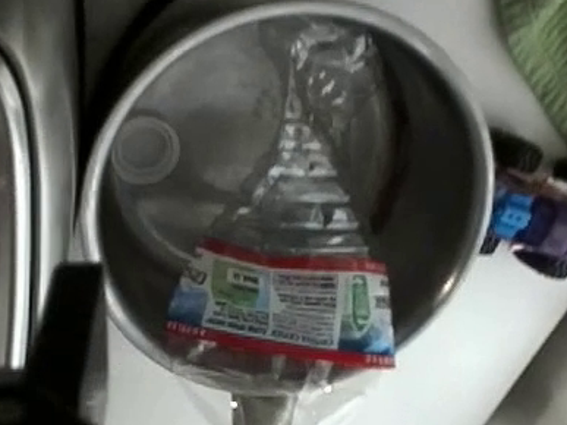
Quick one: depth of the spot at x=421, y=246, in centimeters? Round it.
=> 45 centimetres
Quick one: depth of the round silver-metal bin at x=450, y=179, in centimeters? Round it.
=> 43 centimetres
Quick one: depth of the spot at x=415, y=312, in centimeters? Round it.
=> 43 centimetres
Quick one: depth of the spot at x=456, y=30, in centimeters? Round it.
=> 48 centimetres
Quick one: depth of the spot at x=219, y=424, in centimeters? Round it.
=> 52 centimetres
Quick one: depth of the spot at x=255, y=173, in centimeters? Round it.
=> 47 centimetres
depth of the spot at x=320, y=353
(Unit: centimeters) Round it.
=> 42 centimetres
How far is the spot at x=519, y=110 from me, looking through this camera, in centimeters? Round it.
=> 50 centimetres
